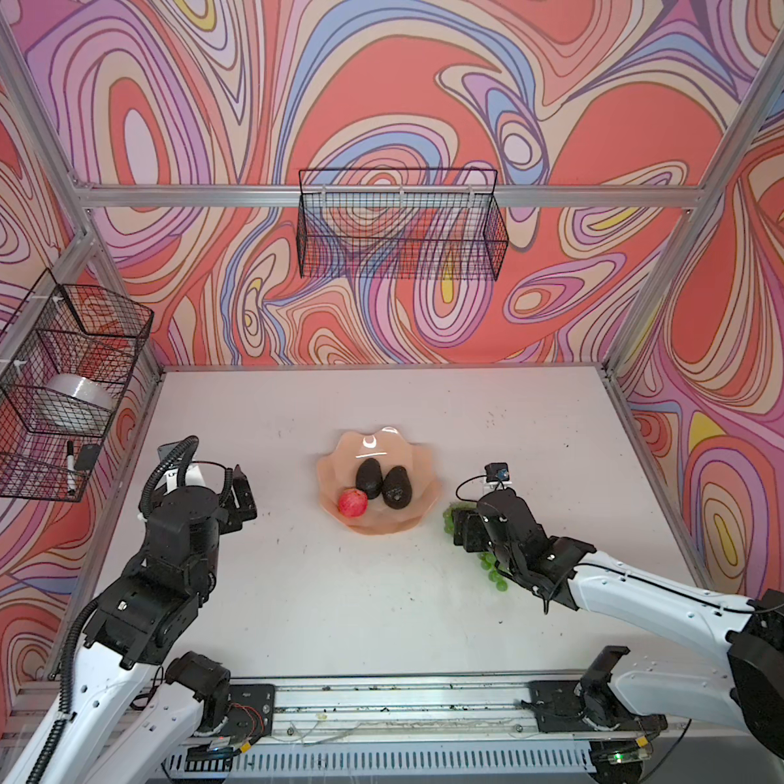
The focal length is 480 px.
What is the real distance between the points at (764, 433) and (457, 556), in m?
0.56
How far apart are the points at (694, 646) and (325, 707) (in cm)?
53.8
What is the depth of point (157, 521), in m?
0.48
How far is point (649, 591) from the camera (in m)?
0.53
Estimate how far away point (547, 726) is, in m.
0.73
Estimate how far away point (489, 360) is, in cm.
128.0
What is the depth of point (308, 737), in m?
0.73
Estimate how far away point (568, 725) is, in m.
0.73
